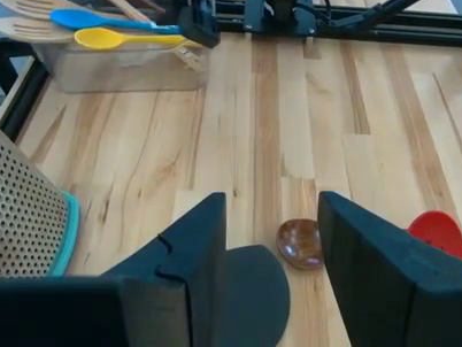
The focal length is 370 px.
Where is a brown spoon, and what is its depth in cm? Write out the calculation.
Location: (299, 238)
Edge pixels: (295, 220), (302, 268)
Size in pixels = √((302 - 295)² + (268 - 220)²) = 49 px
Real size ≈ 5.2 cm
Distance from the camera = focal length · real size / size in pixels = 370 · 5.2 / 49 = 39.3 cm
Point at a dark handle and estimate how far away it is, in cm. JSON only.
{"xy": [5, 48], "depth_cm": 55.1}
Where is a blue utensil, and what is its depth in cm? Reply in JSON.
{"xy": [74, 18], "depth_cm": 49.3}
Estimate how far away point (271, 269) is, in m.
0.38
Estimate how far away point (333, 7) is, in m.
0.69
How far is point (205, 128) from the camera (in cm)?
52.7
